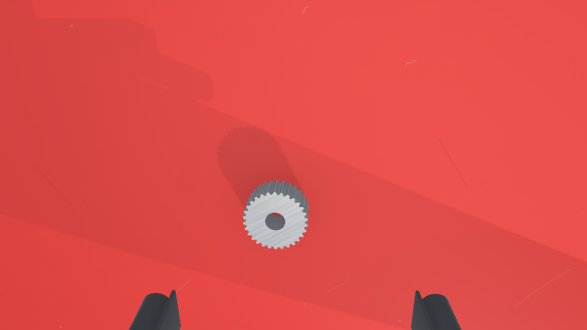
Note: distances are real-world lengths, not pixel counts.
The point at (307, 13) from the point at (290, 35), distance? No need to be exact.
Roughly 12 millimetres in a straight line.
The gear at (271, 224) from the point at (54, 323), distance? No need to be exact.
Roughly 166 millimetres in a straight line.
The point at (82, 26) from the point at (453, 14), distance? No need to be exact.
Roughly 171 millimetres in a straight line.
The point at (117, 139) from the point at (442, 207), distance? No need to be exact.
Roughly 174 millimetres in a straight line.
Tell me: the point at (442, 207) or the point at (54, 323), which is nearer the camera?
The point at (442, 207), by the look of it.
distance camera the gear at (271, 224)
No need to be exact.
Depth: 223 millimetres.
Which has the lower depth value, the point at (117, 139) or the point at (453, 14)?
The point at (453, 14).
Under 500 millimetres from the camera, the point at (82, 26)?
Yes
